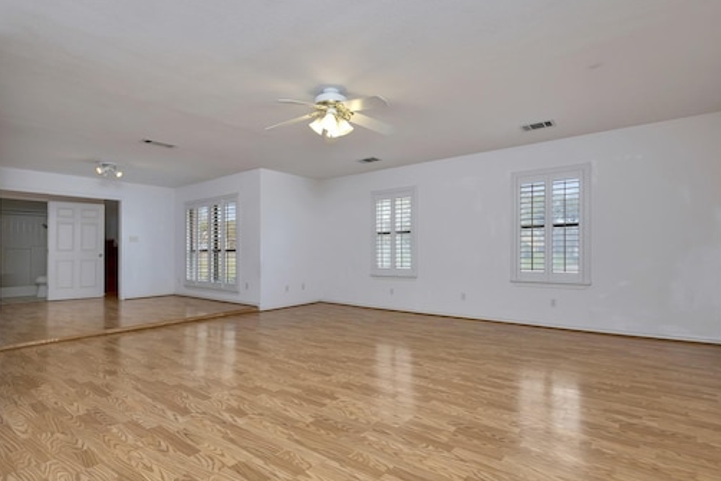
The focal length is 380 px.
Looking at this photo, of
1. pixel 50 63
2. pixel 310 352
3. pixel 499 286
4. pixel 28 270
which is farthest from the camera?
pixel 28 270

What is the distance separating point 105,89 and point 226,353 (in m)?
2.91

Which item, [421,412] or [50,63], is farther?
[50,63]

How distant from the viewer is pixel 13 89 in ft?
12.2

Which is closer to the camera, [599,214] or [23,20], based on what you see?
[23,20]

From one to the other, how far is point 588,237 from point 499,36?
11.5 feet

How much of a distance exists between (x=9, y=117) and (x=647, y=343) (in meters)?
7.96

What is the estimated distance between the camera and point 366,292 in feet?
25.1

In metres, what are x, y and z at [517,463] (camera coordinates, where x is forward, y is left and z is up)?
(1.98, -0.82, -1.17)

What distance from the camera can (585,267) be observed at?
207 inches

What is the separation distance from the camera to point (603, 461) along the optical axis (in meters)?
1.99

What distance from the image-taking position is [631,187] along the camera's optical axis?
16.3 ft

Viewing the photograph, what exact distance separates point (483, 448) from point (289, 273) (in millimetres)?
6051

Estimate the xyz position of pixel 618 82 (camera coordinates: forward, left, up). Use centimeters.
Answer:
(364, -240, 147)

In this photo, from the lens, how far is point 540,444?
217cm

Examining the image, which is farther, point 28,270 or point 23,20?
point 28,270

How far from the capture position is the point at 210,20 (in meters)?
2.63

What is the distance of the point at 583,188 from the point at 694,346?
7.46 ft

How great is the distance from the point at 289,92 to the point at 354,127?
1.29 meters

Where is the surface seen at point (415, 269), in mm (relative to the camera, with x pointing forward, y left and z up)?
(6943, -1001, -533)

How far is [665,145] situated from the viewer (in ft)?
15.6

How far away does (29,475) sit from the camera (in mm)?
1843

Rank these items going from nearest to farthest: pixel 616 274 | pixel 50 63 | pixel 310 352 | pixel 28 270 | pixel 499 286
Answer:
pixel 50 63, pixel 310 352, pixel 616 274, pixel 499 286, pixel 28 270
